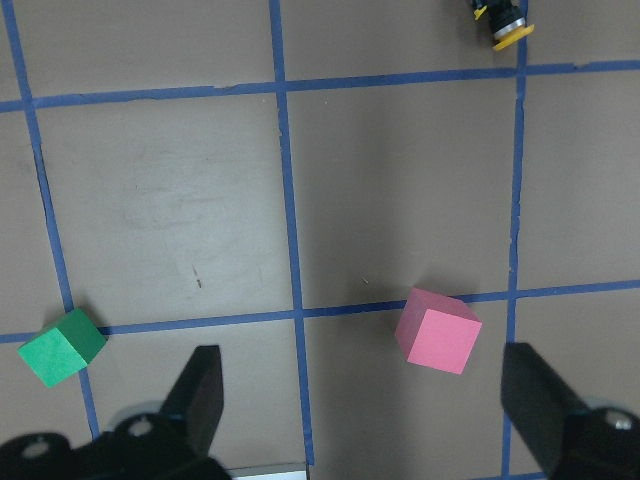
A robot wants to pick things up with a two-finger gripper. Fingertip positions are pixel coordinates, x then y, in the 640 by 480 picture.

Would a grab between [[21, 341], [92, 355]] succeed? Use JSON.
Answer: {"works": false, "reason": "finger_hits_object"}

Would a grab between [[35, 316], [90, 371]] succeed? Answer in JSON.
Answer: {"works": true}

